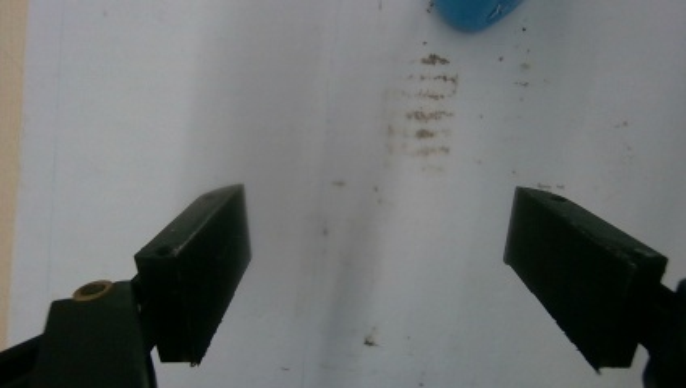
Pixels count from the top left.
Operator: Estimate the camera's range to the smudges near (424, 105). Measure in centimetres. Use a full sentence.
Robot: The range from the camera to the smudges near (424, 105) is 21.5 cm.
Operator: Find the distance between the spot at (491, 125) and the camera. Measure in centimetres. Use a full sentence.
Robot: The depth of the spot at (491, 125) is 21.4 cm.
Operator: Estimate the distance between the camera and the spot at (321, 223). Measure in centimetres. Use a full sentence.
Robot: From where the picture was taken, the spot at (321, 223) is about 22.2 cm away.
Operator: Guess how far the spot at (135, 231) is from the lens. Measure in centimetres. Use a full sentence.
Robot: The spot at (135, 231) appears at a camera distance of 22.9 cm.
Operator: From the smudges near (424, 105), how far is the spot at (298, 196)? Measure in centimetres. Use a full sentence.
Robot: The direct distance between the smudges near (424, 105) and the spot at (298, 196) works out to 9.6 cm.
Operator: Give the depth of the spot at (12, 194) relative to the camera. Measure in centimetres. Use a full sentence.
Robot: Along the camera's viewing axis, the spot at (12, 194) is 23.2 cm out.
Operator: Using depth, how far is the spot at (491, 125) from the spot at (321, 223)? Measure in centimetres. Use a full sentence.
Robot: A straight line from the spot at (491, 125) to the spot at (321, 223) would be 12.1 cm long.
